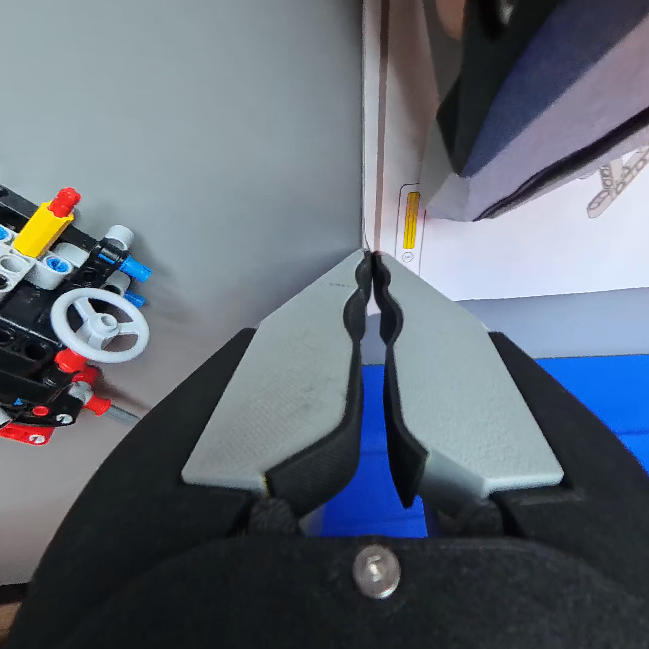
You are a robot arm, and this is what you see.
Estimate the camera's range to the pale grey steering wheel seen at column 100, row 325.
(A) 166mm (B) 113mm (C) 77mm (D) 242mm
B

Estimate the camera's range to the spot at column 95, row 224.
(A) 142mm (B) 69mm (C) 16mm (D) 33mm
A

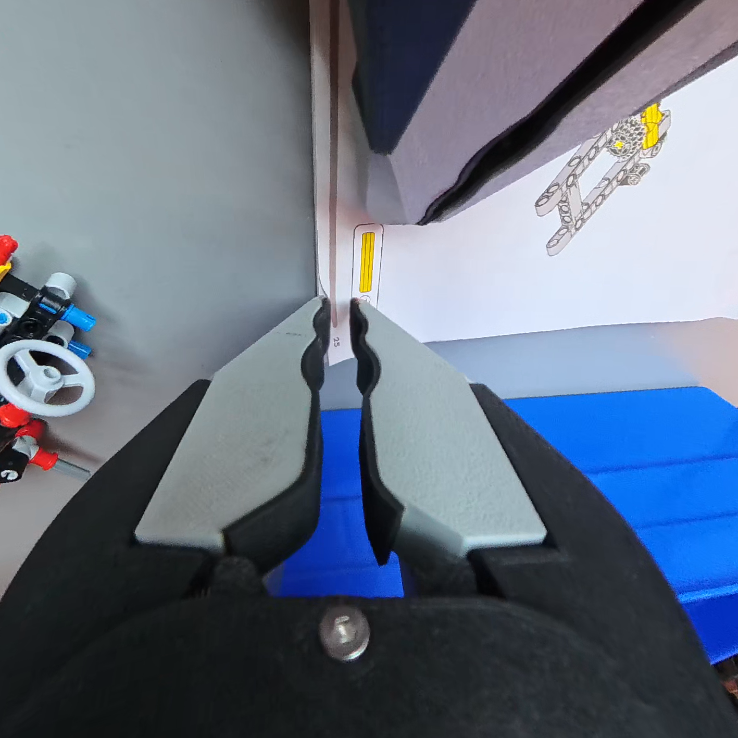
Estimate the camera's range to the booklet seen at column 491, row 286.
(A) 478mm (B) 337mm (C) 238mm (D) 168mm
D

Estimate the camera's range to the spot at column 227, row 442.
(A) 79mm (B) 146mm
A

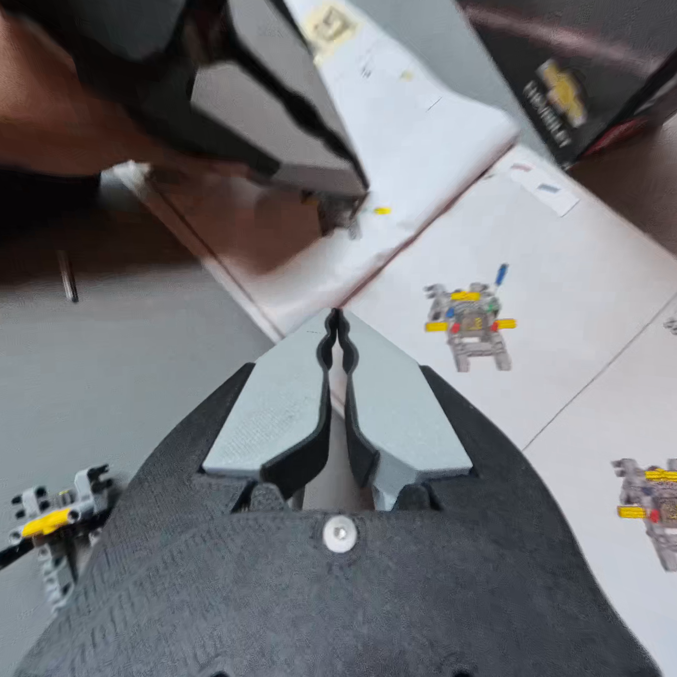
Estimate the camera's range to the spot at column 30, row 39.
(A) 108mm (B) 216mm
A

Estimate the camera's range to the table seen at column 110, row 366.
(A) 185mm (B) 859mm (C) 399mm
A

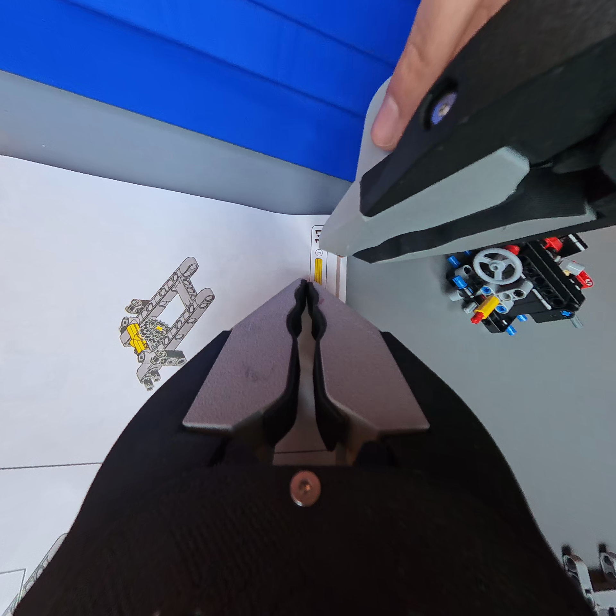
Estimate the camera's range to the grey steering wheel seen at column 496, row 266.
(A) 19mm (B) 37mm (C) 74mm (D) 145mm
D

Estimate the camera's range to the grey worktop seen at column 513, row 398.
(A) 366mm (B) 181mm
B

